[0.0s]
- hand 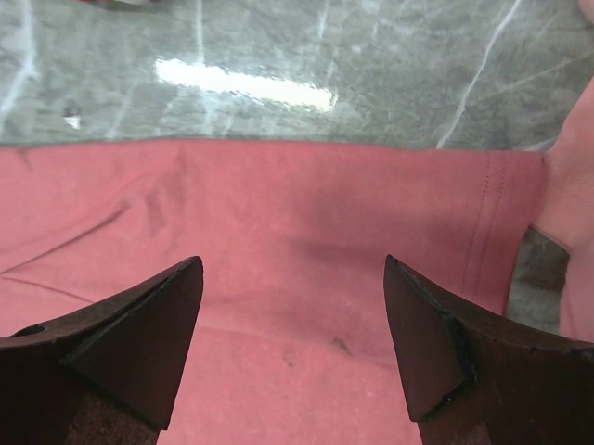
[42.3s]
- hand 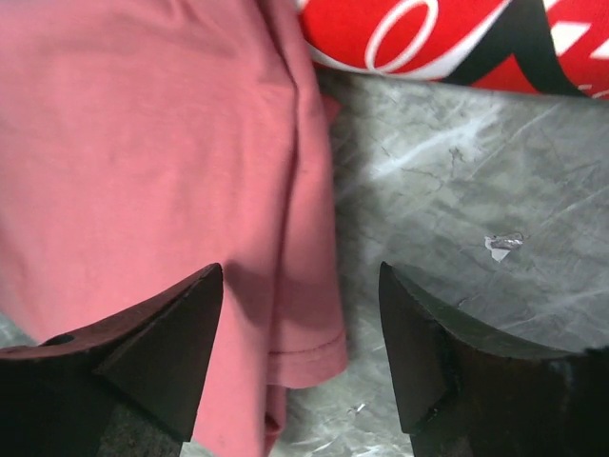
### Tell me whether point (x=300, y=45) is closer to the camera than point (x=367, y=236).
yes

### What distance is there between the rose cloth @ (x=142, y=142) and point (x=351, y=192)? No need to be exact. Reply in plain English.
Close to 9 centimeters.

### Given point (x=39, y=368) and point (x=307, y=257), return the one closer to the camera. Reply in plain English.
Looks like point (x=39, y=368).

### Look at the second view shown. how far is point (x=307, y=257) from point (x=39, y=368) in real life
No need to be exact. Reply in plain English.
Straight line: 10 centimeters.

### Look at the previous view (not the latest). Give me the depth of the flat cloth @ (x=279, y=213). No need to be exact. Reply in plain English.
I'd estimate 20 centimeters.

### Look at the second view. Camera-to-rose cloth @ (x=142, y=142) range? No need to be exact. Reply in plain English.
The rose cloth @ (x=142, y=142) sits about 16 centimeters away.

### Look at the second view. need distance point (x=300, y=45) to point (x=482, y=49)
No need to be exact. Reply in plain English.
Best guess: 5 centimeters.

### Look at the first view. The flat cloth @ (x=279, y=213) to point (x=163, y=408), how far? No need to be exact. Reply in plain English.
I'd say 11 centimeters.

